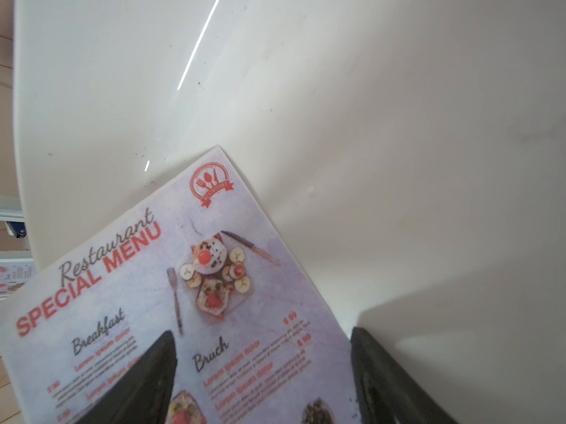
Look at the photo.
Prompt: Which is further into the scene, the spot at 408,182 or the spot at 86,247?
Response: The spot at 86,247 is the farther one.

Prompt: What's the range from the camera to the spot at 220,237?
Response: Approximately 112 millimeters.

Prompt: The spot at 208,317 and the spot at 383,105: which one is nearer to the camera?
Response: That's the spot at 383,105.

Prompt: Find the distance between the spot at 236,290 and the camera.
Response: Roughly 106 millimeters from the viewpoint.

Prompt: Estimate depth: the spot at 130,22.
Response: Approximately 99 millimeters.

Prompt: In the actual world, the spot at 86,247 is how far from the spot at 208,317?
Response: Looks like 73 millimeters.

